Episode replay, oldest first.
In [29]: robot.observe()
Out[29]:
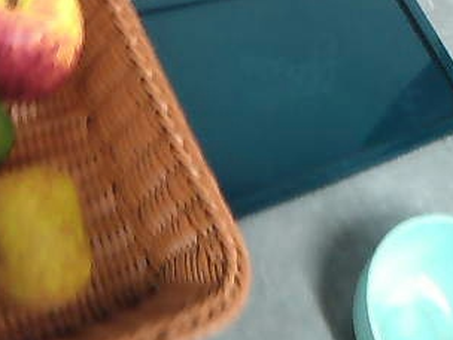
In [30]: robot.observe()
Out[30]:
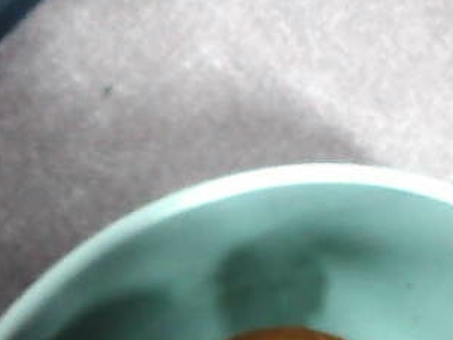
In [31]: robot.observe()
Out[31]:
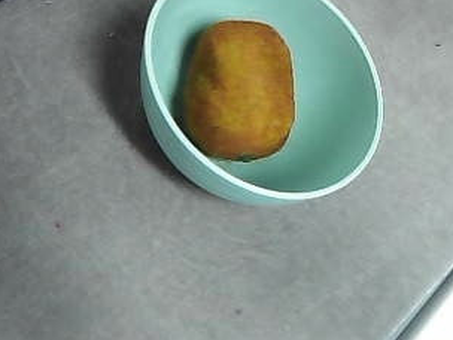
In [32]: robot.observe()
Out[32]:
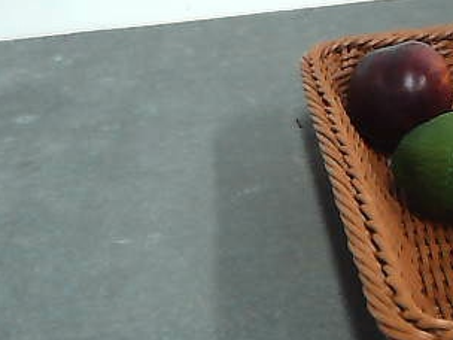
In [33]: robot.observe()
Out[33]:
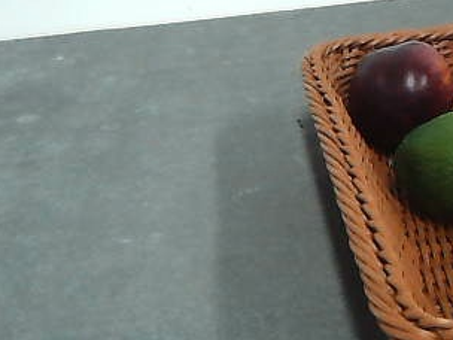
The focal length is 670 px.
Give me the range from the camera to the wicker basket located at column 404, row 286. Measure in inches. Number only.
8.6
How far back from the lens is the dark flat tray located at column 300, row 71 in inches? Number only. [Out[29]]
19.0
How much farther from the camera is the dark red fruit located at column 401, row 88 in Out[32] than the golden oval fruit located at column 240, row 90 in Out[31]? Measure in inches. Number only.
2.3
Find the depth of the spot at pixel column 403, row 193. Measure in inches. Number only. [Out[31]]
15.3
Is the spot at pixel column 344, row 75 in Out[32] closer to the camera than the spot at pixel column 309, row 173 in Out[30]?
No.
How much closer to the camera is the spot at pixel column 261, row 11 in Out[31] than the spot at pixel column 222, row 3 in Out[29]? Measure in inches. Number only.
5.3
